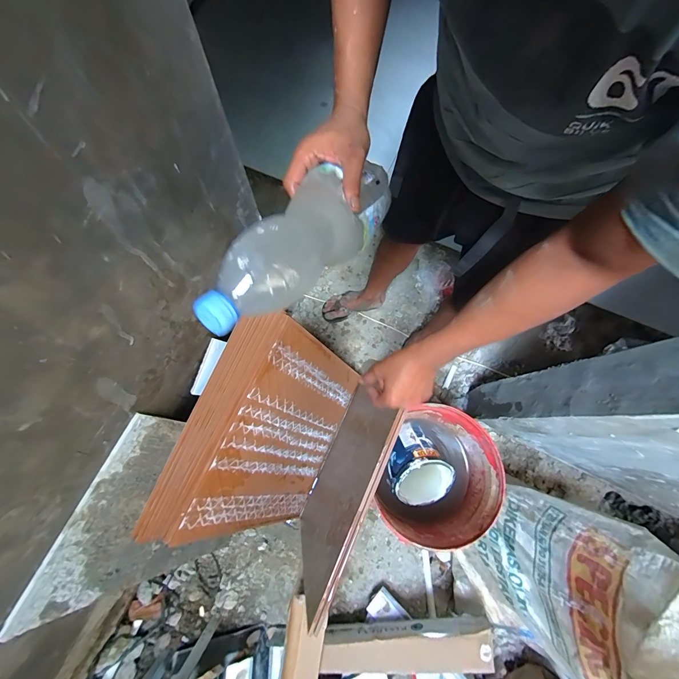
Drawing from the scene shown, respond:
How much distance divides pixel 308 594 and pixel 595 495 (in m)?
1.002

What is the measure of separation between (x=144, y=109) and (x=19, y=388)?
316 millimetres

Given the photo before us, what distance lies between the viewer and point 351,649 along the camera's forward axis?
35.96 inches

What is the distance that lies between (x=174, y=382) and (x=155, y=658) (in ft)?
3.339

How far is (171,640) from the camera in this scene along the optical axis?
3.366 ft

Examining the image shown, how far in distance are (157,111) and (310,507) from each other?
1.016m

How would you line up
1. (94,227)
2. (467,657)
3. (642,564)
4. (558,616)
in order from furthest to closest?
1. (467,657)
2. (558,616)
3. (642,564)
4. (94,227)

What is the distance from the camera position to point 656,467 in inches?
24.99

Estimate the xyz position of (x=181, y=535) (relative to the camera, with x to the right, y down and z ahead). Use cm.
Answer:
(-31.4, 39.0, 63.4)

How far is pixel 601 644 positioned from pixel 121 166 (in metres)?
1.077

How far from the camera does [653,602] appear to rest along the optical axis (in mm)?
559

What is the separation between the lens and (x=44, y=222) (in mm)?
284

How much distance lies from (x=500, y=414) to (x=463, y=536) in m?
0.309

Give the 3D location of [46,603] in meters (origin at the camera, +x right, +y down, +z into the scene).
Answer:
(-0.470, 0.423, 0.512)

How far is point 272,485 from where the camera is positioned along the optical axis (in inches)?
34.01

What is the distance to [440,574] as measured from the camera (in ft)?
3.395

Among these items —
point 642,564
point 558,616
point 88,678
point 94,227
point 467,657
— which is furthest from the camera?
point 88,678

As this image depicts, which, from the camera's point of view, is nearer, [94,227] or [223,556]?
[94,227]

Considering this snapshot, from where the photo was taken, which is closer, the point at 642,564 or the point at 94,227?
the point at 94,227

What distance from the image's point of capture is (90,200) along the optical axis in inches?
12.40

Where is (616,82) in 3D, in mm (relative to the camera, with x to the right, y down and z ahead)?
(148, -137, 171)

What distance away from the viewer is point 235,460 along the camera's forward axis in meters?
0.700

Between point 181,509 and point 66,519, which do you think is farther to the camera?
point 181,509
